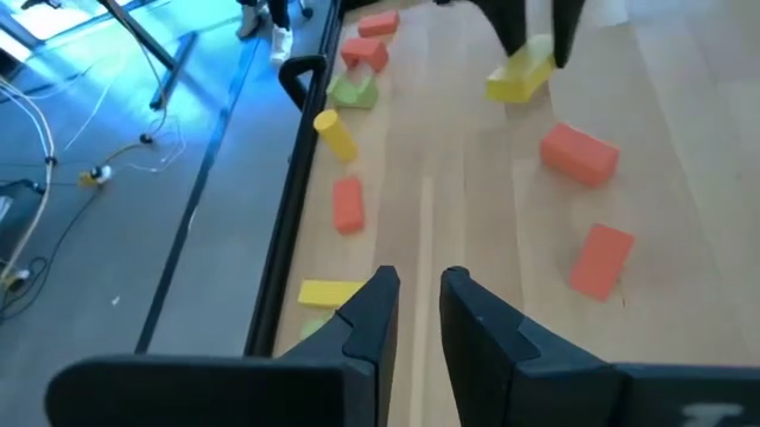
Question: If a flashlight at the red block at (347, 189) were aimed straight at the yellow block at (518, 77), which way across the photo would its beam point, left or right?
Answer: right

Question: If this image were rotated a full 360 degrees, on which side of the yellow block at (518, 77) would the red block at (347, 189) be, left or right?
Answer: left

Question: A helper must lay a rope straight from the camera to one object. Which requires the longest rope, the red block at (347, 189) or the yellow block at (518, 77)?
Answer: the red block

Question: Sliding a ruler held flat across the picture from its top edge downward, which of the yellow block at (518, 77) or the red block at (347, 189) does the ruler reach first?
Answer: the yellow block

